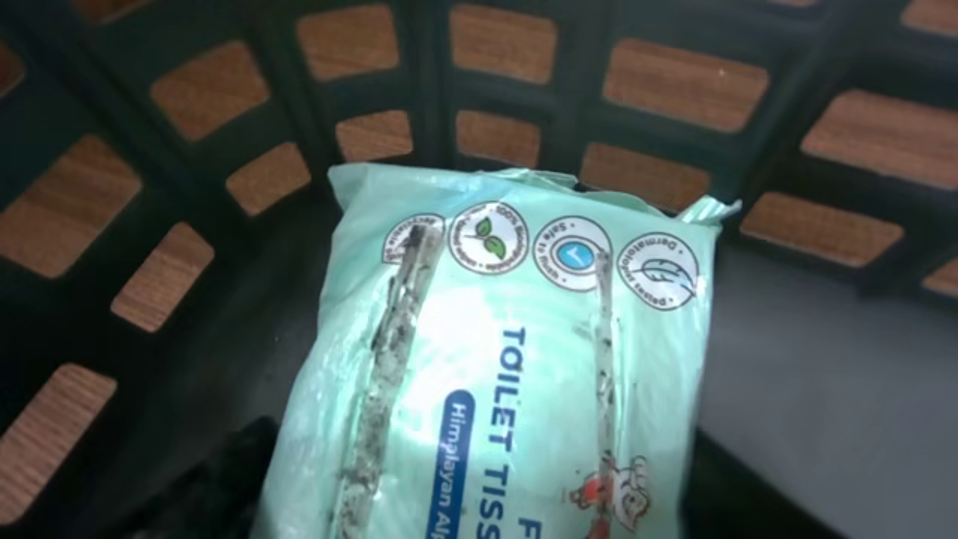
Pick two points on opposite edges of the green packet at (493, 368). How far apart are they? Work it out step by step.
Actual size: about 6.3 cm
Endpoints: (315, 340), (695, 401)
Size in pixels = sqrt((695 - 315)^2 + (401 - 340)^2) = 385 px
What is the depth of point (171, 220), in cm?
9.1
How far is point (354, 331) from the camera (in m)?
0.078
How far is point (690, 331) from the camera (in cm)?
8.1
